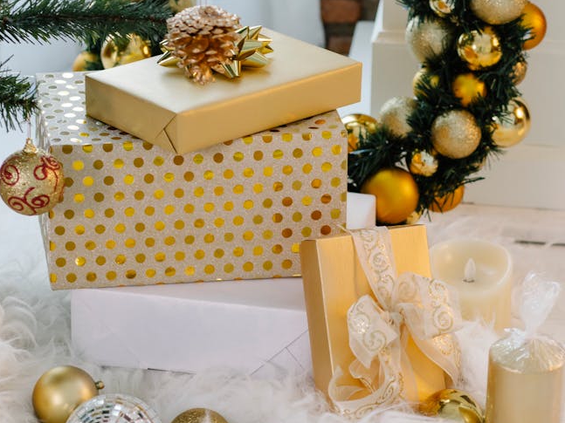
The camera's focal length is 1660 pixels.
1. Which is nearer to us in this shot, point 459,2 or the cream ribbon bow near 393,330?
the cream ribbon bow near 393,330
2. Along the viewing direction, how far away is the gift box with ribbon bow near 377,318?
4.4 ft
3. How much distance separates the camera from the gold gift box near 184,200?
4.6 ft
4. Along the viewing direction, how far away is point 294,219?
4.7 ft
5. Between the gift box with ribbon bow near 377,318 and the gold gift box near 184,200, what's the distance?
0.7 ft
6. If I'm looking through this camera, how far away is point 23,404?
4.5 ft
